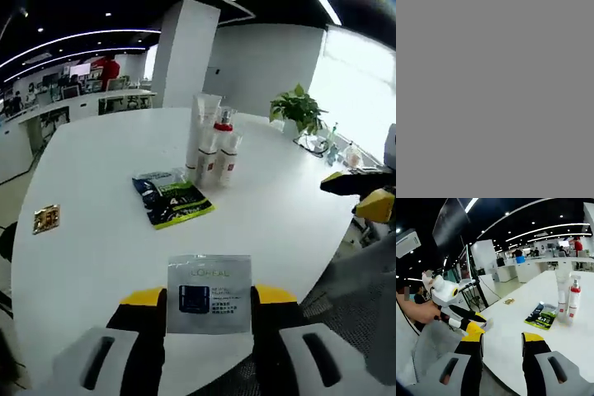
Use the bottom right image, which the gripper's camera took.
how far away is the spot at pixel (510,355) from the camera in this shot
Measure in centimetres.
around 21.7 centimetres
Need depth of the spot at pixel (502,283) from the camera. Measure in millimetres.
around 3834 millimetres
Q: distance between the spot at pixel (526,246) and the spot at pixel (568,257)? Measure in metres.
around 3.759 metres
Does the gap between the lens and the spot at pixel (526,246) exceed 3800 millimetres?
yes
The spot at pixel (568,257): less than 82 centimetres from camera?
no
